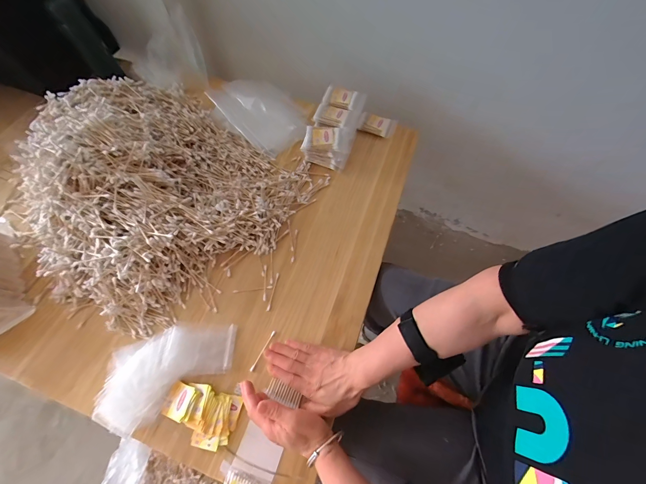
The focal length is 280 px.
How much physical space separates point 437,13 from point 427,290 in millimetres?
371

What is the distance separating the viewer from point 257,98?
60.7 cm

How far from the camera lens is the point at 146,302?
46.3cm

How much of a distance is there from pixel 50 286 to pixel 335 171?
55.7 cm

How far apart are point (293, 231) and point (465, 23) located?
0.382 m

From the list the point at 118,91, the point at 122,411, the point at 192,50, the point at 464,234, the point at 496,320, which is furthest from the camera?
the point at 464,234

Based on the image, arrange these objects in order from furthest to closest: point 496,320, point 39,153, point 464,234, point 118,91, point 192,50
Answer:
1. point 464,234
2. point 192,50
3. point 118,91
4. point 39,153
5. point 496,320

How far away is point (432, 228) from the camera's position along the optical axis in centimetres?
90.5

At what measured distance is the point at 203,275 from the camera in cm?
50.4

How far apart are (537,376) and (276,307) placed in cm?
36.0

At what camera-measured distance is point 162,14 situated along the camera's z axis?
0.625 meters

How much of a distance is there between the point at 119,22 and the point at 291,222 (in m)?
0.699

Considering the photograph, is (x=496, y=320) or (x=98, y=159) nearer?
(x=496, y=320)

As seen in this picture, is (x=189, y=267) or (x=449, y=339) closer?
(x=449, y=339)

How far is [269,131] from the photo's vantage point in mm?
595

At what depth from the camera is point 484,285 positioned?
0.991 ft

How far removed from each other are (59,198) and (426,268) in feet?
3.018

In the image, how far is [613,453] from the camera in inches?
8.07

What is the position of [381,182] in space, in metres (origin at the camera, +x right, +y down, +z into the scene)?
(0.117, -0.119, 0.560)

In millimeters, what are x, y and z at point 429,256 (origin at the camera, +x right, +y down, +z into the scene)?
(350, 47, 922)

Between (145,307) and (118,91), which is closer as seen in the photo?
(145,307)

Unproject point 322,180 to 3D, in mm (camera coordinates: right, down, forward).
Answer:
(-1, -124, 569)

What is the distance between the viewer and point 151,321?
1.537 feet
